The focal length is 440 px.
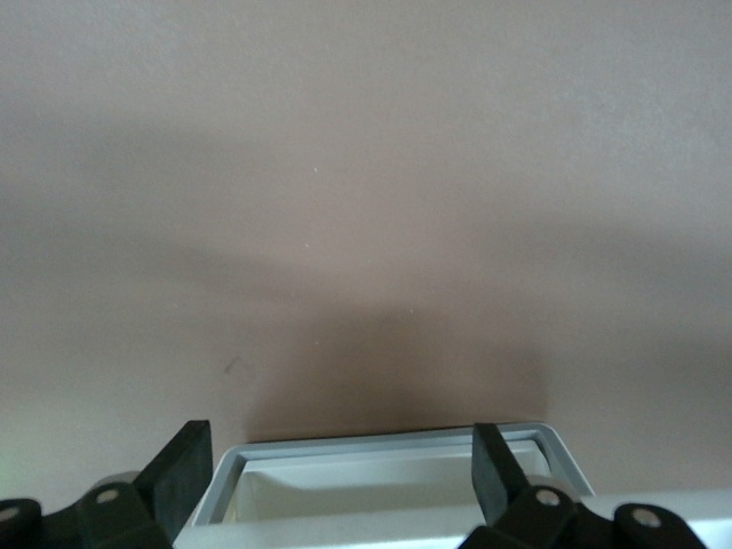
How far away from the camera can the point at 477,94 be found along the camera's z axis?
0.297 metres

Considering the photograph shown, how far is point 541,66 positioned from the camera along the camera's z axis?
0.952 ft

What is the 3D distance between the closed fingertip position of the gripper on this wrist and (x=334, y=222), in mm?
195

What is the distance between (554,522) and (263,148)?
28.4cm

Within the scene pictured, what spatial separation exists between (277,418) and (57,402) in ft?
0.642

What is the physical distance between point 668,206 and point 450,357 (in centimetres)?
19.7

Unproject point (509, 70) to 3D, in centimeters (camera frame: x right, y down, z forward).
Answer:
(9.3, -13.8, 29.1)

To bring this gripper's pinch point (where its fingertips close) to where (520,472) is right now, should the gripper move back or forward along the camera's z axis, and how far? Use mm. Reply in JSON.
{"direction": "back", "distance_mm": 46}

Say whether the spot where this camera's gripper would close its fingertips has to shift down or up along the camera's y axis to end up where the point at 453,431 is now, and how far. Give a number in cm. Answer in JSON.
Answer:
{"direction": "down", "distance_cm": 7.0}

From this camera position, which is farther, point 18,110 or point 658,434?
point 658,434

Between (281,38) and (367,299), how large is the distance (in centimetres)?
19.2

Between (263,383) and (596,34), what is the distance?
35.5 centimetres

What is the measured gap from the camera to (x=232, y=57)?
0.292 meters

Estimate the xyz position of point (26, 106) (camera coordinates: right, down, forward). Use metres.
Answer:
(-0.238, -0.120, 0.305)

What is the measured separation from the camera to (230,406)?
15.20 inches

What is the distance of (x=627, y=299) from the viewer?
1.129 ft

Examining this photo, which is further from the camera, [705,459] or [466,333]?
[705,459]

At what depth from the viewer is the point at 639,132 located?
30.3cm

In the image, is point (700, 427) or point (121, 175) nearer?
point (121, 175)

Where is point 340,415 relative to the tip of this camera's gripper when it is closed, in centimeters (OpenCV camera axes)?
(-1.5, 5.7, 22.3)

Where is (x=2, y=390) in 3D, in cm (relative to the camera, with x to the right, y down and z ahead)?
(-32.2, 9.8, 38.6)

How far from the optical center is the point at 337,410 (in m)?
0.385

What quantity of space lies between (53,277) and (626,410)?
48.6cm

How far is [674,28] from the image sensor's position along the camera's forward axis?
0.281m

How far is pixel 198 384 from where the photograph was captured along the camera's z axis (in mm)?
379
